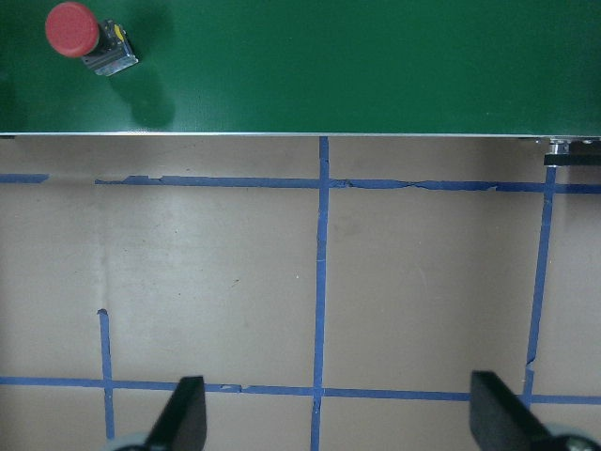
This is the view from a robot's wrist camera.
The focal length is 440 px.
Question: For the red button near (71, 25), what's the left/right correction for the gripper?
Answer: Left 18.6 centimeters

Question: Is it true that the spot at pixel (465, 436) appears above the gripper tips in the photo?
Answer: No

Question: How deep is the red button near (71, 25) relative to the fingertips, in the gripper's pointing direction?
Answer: Roughly 18.9 centimeters

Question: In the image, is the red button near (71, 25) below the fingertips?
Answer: No

